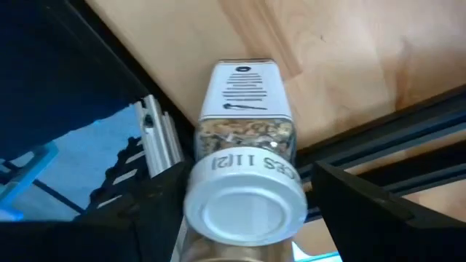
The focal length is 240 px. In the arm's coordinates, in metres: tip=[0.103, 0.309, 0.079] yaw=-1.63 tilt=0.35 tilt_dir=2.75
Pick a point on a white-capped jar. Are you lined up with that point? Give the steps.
White-capped jar: pixel (245, 175)
Going straight down, the gripper lands at: (255, 169)
Offset right in the picture ≈ -0.003 m
Offset up in the picture ≈ 0.022 m (measured parallel to the ground, though from here the point appears below the landing spot)
Picture right, in the arm's axes = (cos(yaw), sin(yaw)) = (cos(-1.63), sin(-1.63)) = (-0.059, -0.998)
Picture up, in the arm's axes = (-sin(yaw), cos(yaw)) = (0.998, -0.059)
Move = offset right × picture right + offset up × picture up = -0.003 × (-0.059, -0.998) + 0.022 × (0.998, -0.059) = (0.022, 0.002) m
Goal = tip + move = (0.103, 0.309) + (0.022, 0.002) = (0.125, 0.311) m
Distance to move = √(0.022² + 0.002²) = 0.022 m
Lined up (within 0.02 m)? 0.022 ≥ 0.02, so no
